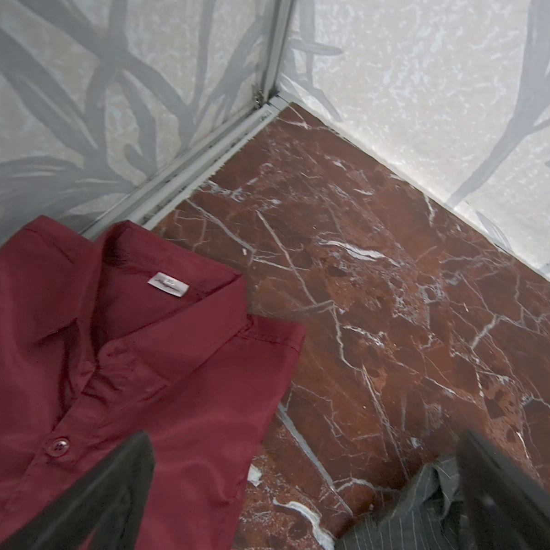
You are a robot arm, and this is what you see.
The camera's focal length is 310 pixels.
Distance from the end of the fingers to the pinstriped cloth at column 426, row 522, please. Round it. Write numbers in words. Twenty-eight centimetres.
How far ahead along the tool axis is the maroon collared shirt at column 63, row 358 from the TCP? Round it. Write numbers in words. Thirteen centimetres.
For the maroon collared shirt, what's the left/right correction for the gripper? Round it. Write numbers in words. Left by nineteen centimetres.
